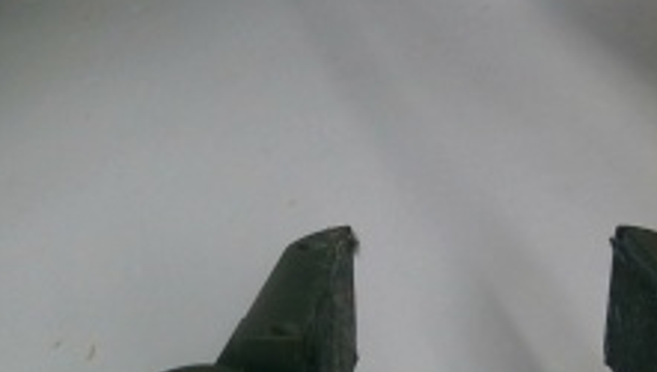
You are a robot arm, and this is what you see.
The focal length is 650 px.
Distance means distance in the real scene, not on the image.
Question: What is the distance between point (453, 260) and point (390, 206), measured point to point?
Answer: 25 millimetres

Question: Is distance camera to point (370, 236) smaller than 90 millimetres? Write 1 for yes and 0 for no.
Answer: 0

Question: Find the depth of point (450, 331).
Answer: 150 millimetres

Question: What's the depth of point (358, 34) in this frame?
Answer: 222 millimetres

